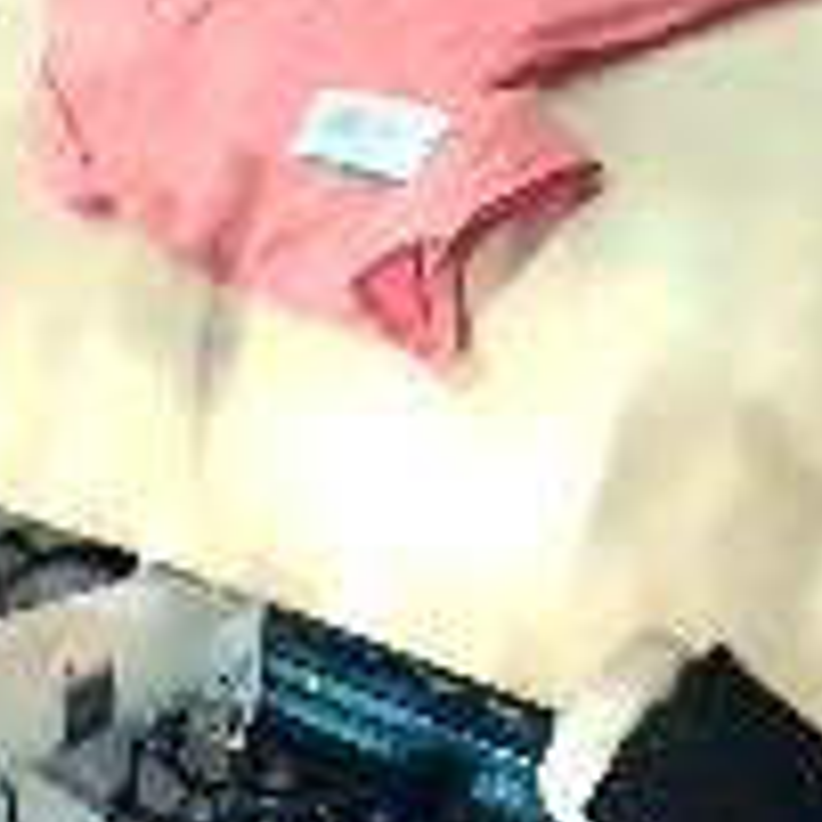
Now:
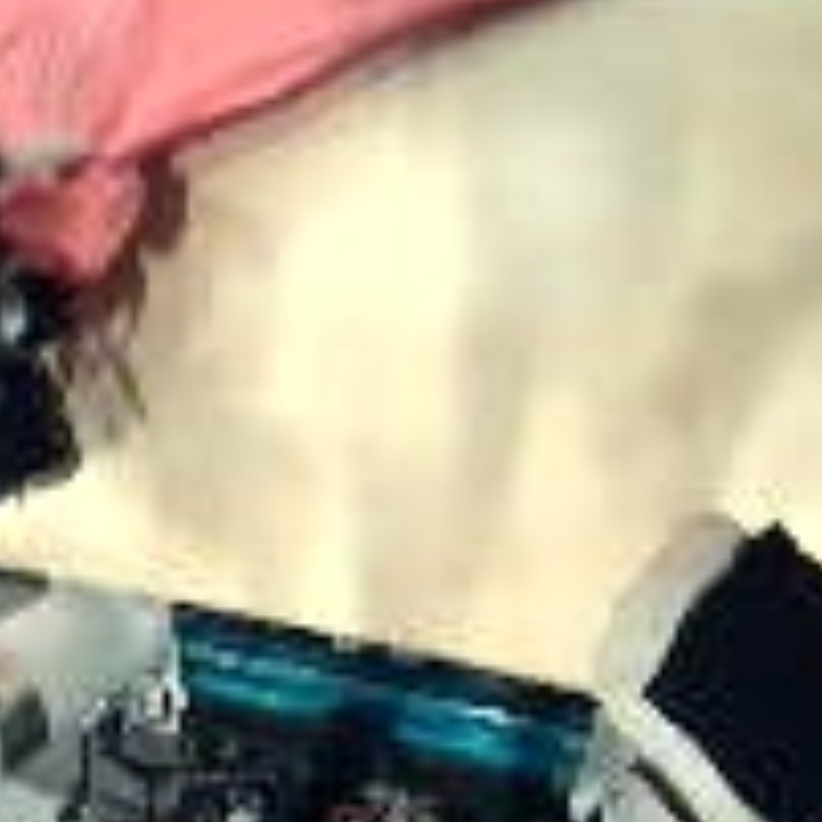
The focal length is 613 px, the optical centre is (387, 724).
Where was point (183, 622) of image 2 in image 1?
[271, 632]
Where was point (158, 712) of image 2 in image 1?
[222, 721]
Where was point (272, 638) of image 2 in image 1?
[358, 665]
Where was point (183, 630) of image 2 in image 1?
[268, 640]
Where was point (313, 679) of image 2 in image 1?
[393, 715]
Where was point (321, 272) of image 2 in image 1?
[509, 300]
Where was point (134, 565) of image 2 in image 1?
[239, 564]
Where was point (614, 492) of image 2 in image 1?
[767, 570]
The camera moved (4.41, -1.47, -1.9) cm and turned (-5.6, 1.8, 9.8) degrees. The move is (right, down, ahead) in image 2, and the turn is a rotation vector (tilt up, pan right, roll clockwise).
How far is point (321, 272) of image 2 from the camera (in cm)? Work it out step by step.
Match in image 1: (509, 300)
Lens distortion: too large to triangulate
Estimated depth ≈ 24.7 cm
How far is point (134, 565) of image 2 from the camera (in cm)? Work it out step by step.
Match in image 1: (239, 564)
Lens distortion: too large to triangulate
Estimated depth ≈ 39.0 cm
